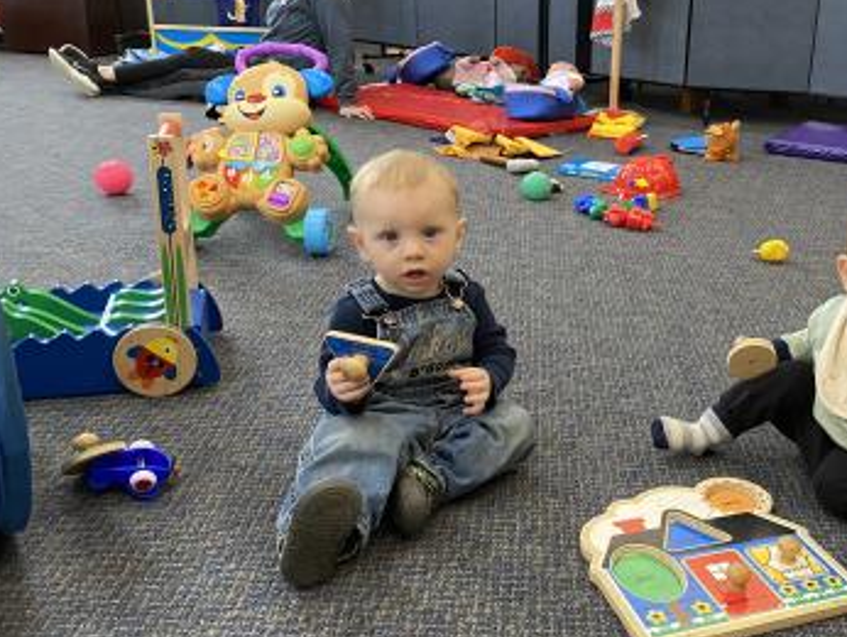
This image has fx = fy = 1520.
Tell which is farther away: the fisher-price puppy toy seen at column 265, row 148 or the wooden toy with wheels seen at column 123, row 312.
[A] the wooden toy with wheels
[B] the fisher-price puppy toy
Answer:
B
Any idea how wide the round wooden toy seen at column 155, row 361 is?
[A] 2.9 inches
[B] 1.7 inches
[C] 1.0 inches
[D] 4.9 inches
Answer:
D
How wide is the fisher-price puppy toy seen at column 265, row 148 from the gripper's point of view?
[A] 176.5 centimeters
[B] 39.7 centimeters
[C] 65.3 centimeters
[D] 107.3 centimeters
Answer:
B
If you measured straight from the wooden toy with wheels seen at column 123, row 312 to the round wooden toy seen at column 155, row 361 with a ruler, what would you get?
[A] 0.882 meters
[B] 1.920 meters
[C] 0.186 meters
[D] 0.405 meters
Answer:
C
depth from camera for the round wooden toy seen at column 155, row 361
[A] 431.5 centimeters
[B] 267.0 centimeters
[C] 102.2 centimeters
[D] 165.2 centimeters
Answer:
B
